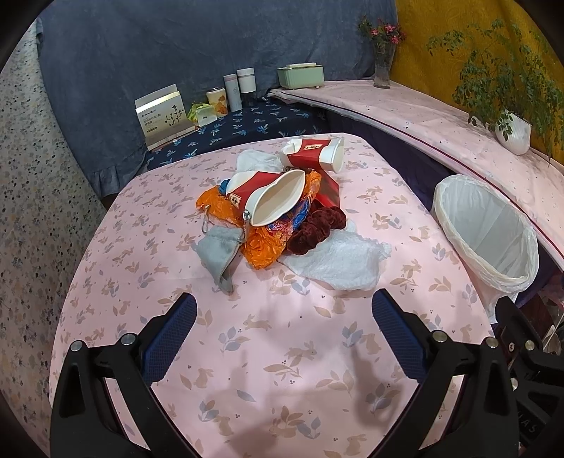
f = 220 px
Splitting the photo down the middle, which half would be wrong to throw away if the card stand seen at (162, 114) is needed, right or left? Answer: left
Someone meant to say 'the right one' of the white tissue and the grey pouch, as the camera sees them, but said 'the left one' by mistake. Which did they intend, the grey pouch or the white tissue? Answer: the white tissue
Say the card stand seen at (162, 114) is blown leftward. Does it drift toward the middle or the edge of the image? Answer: the edge
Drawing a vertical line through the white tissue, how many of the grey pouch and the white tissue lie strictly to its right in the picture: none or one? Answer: none
